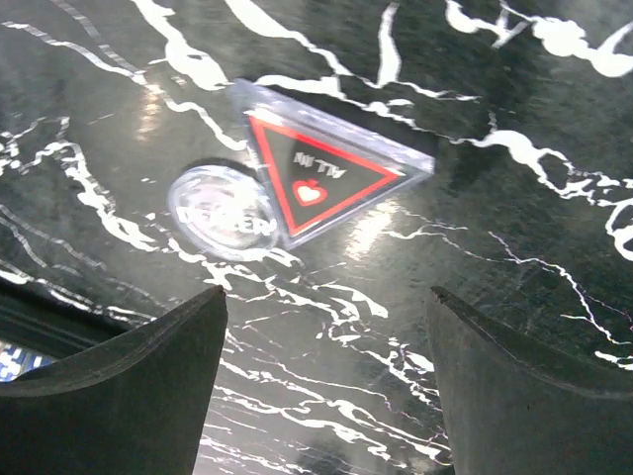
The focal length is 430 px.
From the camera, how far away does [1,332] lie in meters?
0.269

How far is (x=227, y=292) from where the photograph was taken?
0.233 m

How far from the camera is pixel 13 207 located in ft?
0.743

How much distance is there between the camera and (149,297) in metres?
0.256

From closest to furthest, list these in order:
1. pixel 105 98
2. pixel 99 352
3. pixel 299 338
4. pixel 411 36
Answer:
pixel 99 352 → pixel 411 36 → pixel 105 98 → pixel 299 338

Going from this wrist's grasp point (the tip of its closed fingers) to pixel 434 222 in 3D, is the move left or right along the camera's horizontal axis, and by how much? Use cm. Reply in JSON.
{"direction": "right", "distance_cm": 4.9}

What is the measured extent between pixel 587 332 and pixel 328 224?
0.126m

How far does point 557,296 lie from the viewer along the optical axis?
0.176m

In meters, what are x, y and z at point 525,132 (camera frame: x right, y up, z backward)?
(0.065, 0.033, -0.132)

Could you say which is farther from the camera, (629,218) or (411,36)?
(629,218)

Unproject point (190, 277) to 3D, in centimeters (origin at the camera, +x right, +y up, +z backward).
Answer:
(-6.7, -2.2, -23.1)

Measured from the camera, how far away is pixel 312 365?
0.871 feet

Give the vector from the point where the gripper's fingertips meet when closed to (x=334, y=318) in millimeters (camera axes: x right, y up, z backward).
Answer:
(13, -23, -76)

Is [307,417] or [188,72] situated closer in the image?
[188,72]

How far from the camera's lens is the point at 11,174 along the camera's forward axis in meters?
0.209

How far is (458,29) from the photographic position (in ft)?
0.383

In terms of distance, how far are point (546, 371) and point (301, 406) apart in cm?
26.2

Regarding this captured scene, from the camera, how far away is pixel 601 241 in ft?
0.499

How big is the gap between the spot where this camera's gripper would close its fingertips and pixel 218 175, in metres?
0.062

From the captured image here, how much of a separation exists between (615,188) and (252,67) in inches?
4.93

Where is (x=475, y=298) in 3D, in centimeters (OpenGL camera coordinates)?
(7.1, -2.7, -18.9)

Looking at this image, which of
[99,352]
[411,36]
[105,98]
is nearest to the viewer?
[99,352]

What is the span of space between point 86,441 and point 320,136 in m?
0.106

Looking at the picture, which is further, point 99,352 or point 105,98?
point 105,98

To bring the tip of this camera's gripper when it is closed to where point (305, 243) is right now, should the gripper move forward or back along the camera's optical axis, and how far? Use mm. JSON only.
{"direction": "forward", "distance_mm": 43}

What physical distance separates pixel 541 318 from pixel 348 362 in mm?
111

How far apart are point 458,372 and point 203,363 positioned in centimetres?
7.0
